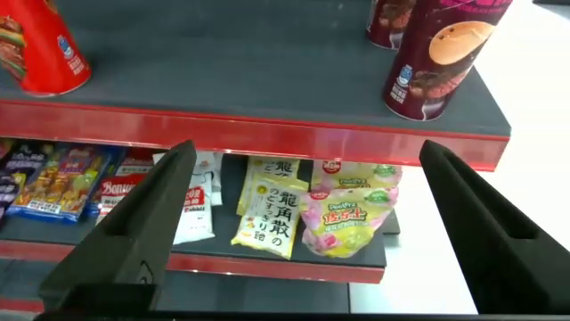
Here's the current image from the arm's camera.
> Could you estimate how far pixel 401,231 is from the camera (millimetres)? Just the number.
1355
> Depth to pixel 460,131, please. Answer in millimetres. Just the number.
289
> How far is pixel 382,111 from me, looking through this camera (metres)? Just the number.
0.295
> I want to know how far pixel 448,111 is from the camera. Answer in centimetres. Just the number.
30.1
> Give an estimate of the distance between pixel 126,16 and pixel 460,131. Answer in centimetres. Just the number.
45.9
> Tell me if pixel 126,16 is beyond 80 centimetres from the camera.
no
